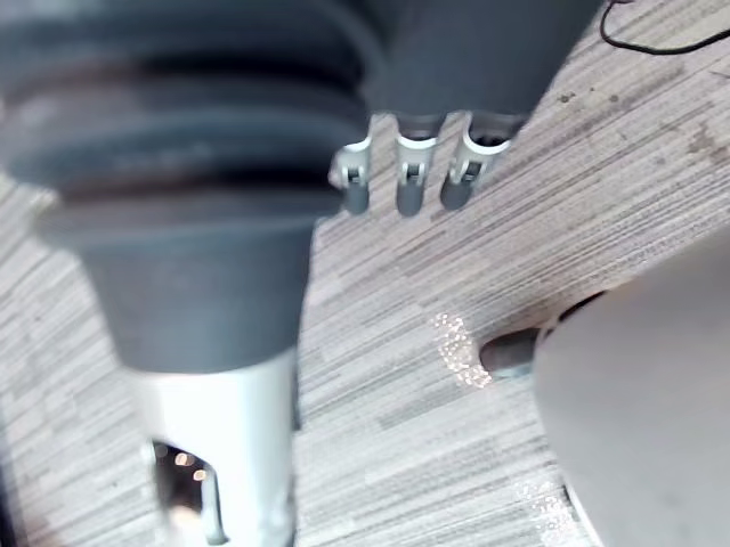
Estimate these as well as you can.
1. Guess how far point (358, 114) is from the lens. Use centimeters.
The estimated depth of point (358, 114) from the camera is 5.0 centimeters.
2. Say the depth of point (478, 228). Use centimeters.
The picture puts point (478, 228) at a depth of 56.9 centimeters.
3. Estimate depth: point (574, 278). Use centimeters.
In camera coordinates, point (574, 278) has a depth of 51.4 centimeters.
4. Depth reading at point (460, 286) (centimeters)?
From the lens, point (460, 286) is about 56.9 centimeters away.
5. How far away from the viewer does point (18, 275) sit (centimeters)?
The estimated depth of point (18, 275) from the camera is 106.1 centimeters.
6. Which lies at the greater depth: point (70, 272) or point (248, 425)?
Ranking point (70, 272) and point (248, 425) by depth, the farther comes out as point (70, 272).
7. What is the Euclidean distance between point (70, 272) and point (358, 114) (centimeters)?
Measured point to point, point (70, 272) and point (358, 114) are 122.7 centimeters apart.
